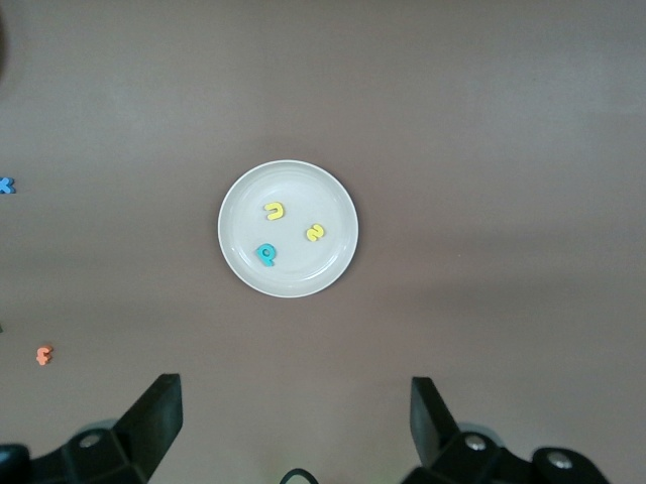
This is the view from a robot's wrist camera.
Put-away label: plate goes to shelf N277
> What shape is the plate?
The plate is round.
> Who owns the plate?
Can't tell from the photo
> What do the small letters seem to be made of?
Plastic or foam, it seems
> What distance is there between the beige plate at (293, 182) and the spot at pixel (41, 267)? Tell me briefly.
The distance is about 40.7 cm.
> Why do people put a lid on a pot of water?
A lid keeps the heat in, so the water boils sooner.
> How far into the scene is the spot at pixel (41, 267), counting from the camera? Tell me briefly.
It's 59.0 cm away.
> distance camera the spot at pixel (201, 291)
Tell me briefly.
59.9 cm, roughly.
> Could you estimate how far the beige plate at (293, 182) is from the camera? Tell me briefly.
Around 55.7 cm.
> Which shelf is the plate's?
Shelf N277
